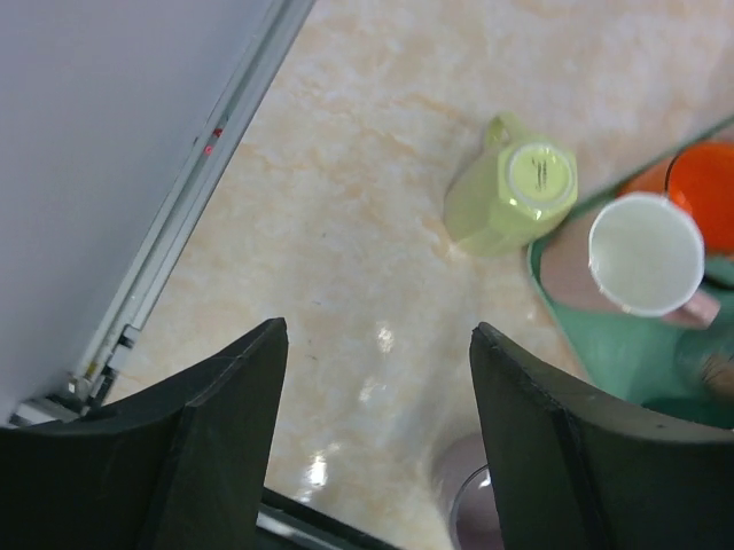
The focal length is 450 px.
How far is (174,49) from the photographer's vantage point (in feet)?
1.209

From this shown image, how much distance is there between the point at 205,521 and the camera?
83mm

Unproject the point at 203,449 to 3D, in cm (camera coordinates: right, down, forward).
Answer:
(-3.1, 3.2, 8.2)

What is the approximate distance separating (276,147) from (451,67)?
18.6 centimetres

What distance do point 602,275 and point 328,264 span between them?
0.771 ft

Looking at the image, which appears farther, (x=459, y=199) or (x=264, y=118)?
(x=264, y=118)

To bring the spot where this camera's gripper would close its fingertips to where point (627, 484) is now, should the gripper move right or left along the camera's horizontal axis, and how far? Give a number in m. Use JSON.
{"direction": "right", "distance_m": 0.030}

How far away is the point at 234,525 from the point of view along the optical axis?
0.099 m

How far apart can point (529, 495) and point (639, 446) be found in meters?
0.045

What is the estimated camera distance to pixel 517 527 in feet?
0.317

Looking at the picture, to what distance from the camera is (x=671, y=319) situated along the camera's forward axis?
347mm

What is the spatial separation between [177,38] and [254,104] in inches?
3.31

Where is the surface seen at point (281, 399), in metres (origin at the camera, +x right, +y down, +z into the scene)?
(-0.079, 0.107, 0.388)

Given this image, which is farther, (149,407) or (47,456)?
(149,407)

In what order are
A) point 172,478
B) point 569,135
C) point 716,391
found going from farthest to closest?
point 569,135 → point 716,391 → point 172,478

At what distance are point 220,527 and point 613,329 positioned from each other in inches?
16.00

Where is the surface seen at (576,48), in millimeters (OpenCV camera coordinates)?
(203, -227, 442)

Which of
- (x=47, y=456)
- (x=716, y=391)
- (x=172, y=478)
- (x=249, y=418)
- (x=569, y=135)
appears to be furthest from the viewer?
(x=569, y=135)

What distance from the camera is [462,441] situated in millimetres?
393

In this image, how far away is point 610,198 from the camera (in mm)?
425

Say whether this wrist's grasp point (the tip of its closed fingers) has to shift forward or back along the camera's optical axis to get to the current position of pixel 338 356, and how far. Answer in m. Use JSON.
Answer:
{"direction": "forward", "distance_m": 0.246}

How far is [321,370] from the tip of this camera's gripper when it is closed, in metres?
0.256

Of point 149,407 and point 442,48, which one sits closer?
point 149,407

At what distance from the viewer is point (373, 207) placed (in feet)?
1.352

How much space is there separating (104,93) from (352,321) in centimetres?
25.8

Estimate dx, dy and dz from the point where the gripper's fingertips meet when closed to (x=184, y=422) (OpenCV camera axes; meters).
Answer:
(-0.032, 0.005, -0.075)

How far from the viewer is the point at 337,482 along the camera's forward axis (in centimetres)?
38.3
